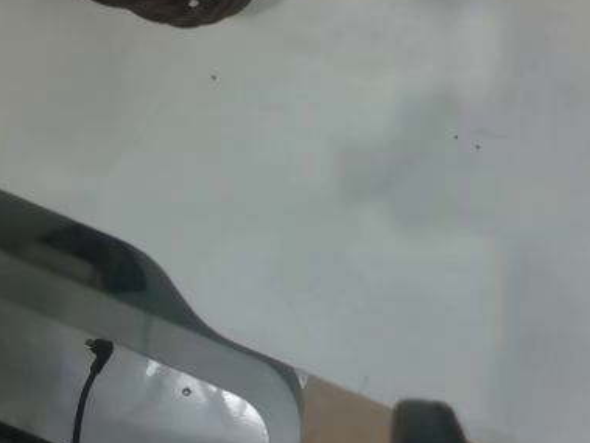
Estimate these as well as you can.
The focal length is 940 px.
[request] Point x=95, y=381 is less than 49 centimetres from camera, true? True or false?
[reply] false
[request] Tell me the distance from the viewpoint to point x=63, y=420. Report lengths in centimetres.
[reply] ~78.7 centimetres
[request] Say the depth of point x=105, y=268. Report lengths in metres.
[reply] ~0.832 metres
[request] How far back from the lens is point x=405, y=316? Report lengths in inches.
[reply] ~16.7 inches
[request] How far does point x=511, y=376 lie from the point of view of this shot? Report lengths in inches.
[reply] ~16.8 inches
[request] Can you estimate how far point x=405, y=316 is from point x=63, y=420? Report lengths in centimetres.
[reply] ~45.5 centimetres
